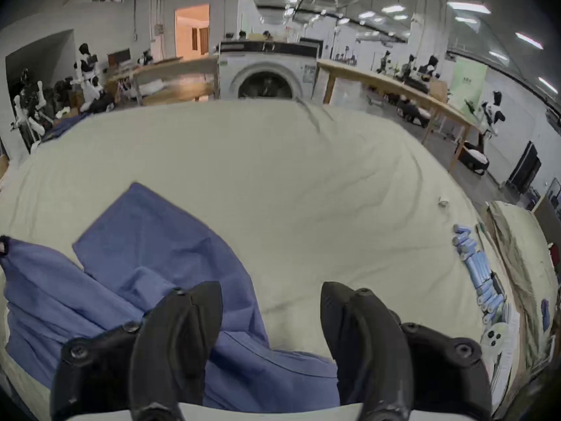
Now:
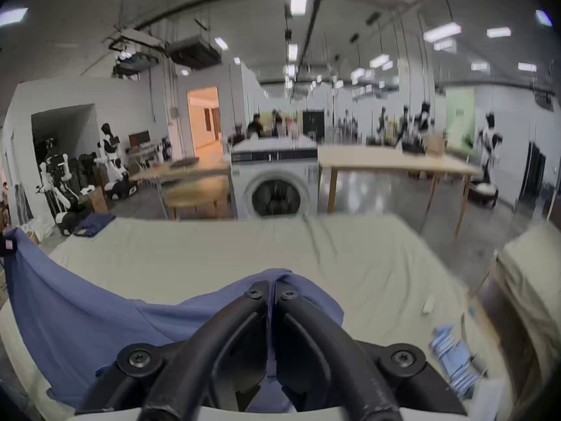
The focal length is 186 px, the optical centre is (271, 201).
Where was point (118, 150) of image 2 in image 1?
[95, 69]
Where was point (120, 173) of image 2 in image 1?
[97, 91]
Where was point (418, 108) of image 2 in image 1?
[425, 60]
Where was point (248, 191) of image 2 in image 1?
[235, 82]
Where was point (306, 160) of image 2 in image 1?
[304, 57]
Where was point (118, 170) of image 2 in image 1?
[94, 89]
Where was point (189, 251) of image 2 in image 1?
[162, 120]
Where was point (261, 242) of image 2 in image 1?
[248, 111]
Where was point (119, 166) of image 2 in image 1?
[96, 85]
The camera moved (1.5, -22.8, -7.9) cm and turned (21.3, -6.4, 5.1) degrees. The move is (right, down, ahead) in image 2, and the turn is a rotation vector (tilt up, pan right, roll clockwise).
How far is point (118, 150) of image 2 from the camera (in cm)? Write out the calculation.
Match in image 1: (95, 69)
Lens distortion: too large to triangulate
Depth ~ 286.4 cm
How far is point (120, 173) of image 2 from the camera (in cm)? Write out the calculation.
Match in image 1: (97, 91)
Lens distortion: too large to triangulate
Depth ~ 289.9 cm
